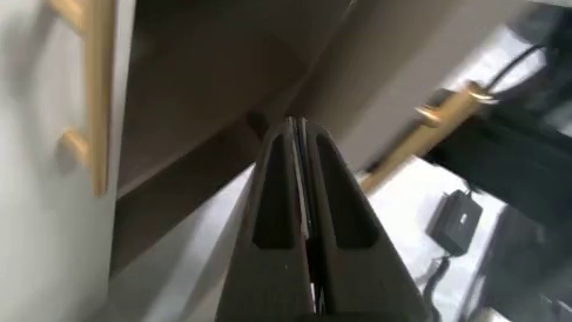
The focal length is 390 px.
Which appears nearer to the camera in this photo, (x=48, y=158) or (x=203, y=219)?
(x=48, y=158)

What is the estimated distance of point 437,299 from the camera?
3.449ft

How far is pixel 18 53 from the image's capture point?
0.141 metres

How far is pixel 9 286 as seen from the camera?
0.949 feet

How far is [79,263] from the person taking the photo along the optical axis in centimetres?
38.6

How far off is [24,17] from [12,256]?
20.1cm

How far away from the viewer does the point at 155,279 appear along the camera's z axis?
718mm

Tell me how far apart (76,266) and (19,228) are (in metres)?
0.160

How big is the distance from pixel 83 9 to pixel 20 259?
0.218 m

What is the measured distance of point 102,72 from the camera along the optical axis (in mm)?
167

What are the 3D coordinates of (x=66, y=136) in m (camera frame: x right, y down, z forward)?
(-0.121, -0.013, 0.206)

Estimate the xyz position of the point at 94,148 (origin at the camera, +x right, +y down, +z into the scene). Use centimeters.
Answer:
(-10.5, -0.7, 20.5)

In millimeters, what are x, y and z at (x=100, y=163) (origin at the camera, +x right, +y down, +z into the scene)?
(-108, 2, 218)

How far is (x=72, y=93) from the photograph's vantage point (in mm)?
187

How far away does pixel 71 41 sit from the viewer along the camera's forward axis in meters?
0.160

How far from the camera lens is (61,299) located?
0.422 metres

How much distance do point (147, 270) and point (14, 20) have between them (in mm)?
667

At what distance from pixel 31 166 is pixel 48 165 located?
0.013 meters

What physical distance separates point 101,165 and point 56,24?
3.74 inches
